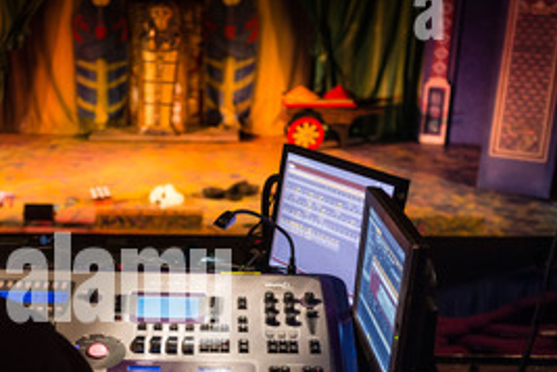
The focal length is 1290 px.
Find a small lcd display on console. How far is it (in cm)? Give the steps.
Pixel: (167, 308)
Edge pixels: (136, 308), (201, 310)
Apparent size = sqrt((201 - 136)^2 + (310 - 308)^2) = 65 px
Physical size ≈ 10.7 cm
Distance = focal length * physical size / apparent size = 1290 * 10.7 / 65 = 212.4 cm
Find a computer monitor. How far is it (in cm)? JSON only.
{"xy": [395, 312], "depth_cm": 189.4}
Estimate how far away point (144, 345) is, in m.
2.051
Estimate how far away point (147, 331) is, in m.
2.084
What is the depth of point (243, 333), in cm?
205.8
